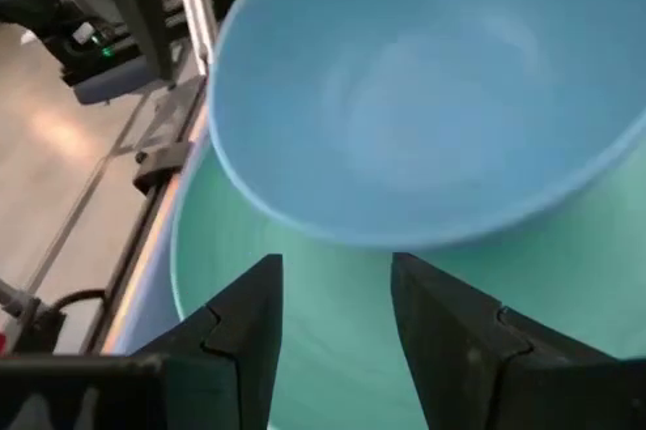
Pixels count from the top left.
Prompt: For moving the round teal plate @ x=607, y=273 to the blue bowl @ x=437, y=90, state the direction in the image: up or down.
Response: Up

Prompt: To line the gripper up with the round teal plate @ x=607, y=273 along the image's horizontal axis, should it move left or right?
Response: Right

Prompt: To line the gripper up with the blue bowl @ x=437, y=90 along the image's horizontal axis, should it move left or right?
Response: Right

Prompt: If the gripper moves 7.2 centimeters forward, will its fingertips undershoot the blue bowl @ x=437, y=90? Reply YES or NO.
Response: YES

